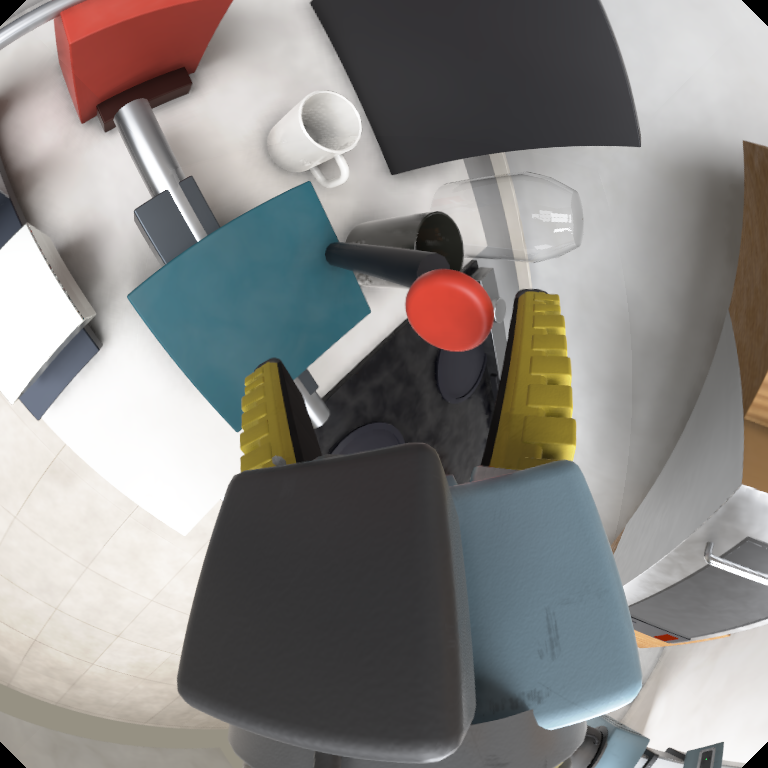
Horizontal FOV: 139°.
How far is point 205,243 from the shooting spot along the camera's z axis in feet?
0.599

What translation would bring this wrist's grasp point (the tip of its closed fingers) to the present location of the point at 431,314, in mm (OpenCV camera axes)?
(12, -11, -22)

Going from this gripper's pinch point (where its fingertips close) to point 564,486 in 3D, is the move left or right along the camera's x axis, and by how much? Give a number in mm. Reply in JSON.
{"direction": "right", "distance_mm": 23}

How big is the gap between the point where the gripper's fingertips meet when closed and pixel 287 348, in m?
0.142

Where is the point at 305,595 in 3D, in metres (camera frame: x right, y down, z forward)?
(-0.008, 0.021, 0.025)

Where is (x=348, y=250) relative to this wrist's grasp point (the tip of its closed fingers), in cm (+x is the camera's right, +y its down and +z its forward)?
(-3.2, -8.1, 7.2)

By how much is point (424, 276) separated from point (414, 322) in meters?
0.021

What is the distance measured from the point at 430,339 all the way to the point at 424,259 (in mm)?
46

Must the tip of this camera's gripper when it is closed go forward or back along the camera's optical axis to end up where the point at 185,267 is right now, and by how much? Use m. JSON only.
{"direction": "forward", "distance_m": 0.036}

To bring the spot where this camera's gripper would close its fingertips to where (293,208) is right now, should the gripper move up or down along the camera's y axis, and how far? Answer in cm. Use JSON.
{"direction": "up", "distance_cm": 12.5}

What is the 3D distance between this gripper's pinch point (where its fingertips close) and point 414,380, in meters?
0.460

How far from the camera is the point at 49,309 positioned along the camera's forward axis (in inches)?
5.31

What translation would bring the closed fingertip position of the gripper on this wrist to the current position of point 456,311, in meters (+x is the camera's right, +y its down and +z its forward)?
(0.020, -0.011, -0.029)

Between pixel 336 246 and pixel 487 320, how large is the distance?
0.563 feet

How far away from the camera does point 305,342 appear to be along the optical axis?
0.864 feet

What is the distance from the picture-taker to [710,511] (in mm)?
253

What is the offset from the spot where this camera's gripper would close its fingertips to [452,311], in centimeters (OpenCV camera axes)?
(1.9, -1.1, -2.8)

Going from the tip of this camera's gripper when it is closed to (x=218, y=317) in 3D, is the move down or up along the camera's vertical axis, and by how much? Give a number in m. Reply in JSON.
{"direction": "up", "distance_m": 0.033}

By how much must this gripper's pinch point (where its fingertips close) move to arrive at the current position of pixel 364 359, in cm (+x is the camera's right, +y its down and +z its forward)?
(-3.8, -2.4, 36.9)

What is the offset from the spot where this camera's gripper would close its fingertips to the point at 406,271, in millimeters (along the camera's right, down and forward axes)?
(5, -42, 13)
